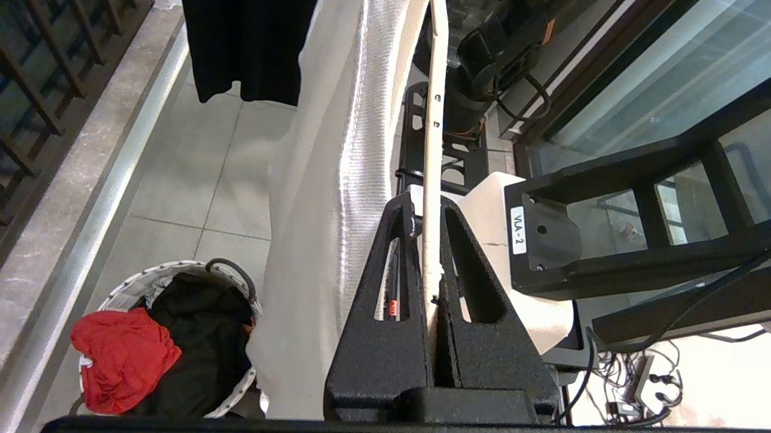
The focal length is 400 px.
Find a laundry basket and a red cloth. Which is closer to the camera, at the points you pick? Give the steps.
Laundry basket: at (143, 286), depth ≈ 86.1 cm
Red cloth: at (118, 337), depth ≈ 77.1 cm
Comparison: 77.1 < 86.1
Answer: red cloth
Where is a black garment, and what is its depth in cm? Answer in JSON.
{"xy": [199, 308], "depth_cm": 88.4}
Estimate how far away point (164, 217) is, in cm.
117.8
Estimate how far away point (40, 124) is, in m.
0.903
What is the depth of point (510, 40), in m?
0.492
